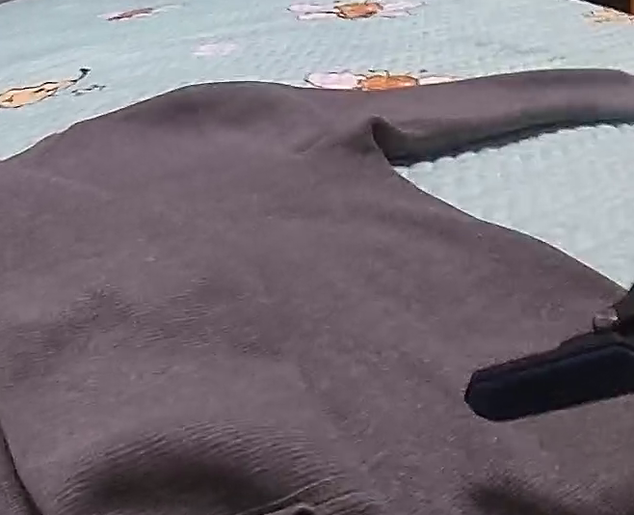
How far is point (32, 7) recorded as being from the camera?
1.28 metres

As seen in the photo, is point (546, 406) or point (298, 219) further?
point (298, 219)

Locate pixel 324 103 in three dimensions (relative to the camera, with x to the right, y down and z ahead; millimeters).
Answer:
(8, -112, 519)

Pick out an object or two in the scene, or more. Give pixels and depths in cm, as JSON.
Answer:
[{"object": "grey sweater", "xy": [232, 314], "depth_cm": 27.9}]

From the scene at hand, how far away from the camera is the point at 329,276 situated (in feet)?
1.06

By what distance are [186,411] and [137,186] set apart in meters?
0.25

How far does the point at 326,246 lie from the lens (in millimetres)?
349

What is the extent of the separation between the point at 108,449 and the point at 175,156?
0.31 metres

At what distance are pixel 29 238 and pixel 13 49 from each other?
29.35 inches

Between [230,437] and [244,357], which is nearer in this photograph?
[230,437]

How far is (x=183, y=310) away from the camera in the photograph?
0.906 ft

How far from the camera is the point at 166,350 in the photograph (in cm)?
25.9

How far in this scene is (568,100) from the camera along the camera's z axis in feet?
1.79

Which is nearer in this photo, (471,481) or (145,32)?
(471,481)

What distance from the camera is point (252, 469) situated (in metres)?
0.20

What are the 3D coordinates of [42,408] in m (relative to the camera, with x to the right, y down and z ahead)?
(-0.091, 0.050, 0.225)

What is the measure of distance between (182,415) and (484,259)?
175 millimetres

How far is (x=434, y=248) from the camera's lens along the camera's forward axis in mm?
344
